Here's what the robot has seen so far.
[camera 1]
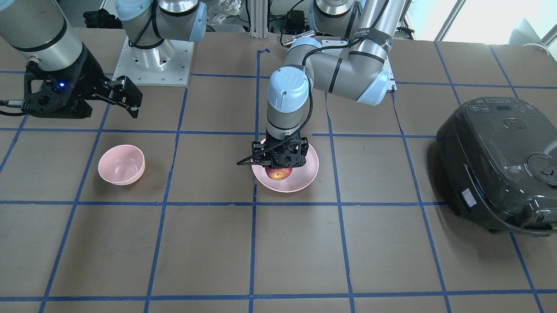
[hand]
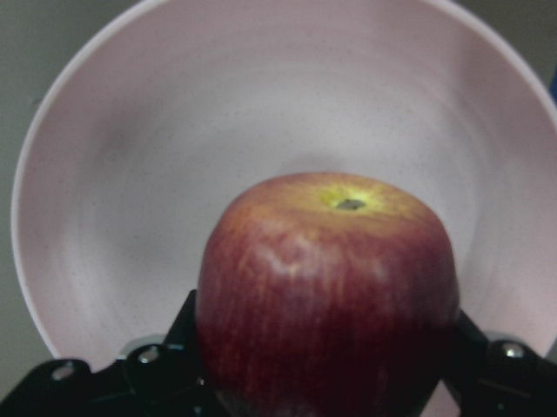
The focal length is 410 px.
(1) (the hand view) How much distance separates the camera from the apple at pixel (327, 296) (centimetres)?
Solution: That's 9.4 centimetres.
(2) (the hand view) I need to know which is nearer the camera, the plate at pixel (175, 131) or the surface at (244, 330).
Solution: Closer: the surface at (244, 330)
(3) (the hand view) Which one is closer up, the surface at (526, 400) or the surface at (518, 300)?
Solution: The closer one is the surface at (526, 400).
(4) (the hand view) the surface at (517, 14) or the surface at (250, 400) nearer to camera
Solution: The surface at (250, 400) is closer to the camera.
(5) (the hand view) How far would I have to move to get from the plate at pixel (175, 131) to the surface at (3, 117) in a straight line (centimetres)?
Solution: Close to 7.1 centimetres.
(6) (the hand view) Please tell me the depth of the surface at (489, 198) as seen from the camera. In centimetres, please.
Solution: About 15.3 centimetres.
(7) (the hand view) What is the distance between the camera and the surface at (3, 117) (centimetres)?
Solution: About 16.0 centimetres from the camera.
